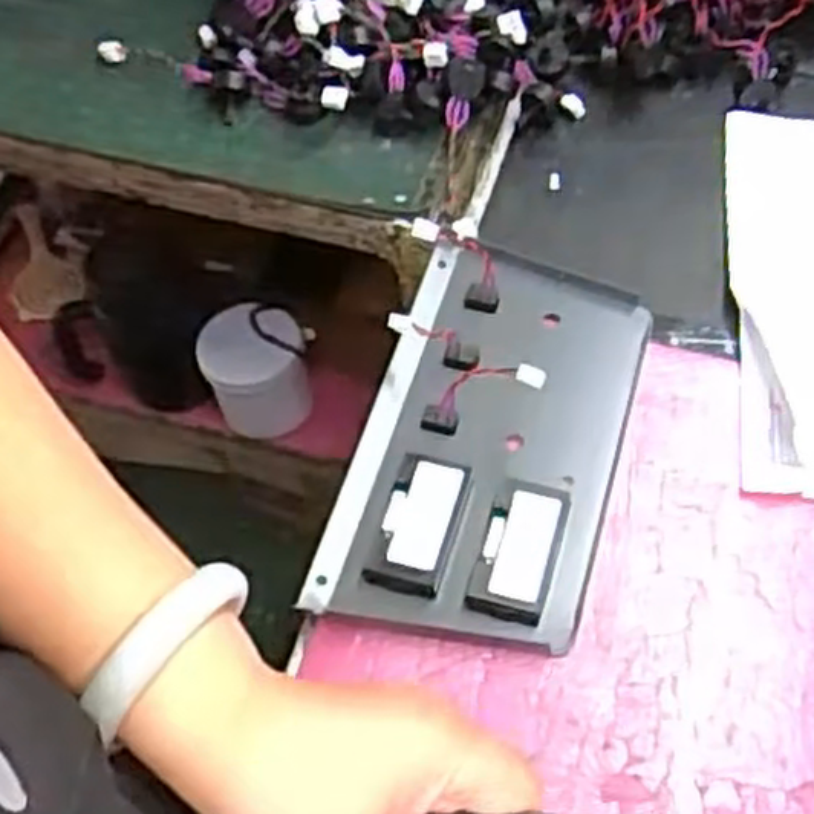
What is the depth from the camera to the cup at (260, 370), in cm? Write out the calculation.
Edge pixels: (253, 302), (253, 439)
Actual size across the line of sight ≈ 13.5 cm
Size in the image = 439 − 302 = 137 px
Focal length ≈ 1100 px
Depth = focal length × actual size ÷ size in the image = 1100 × 13.5 ÷ 137 = 108.4 cm
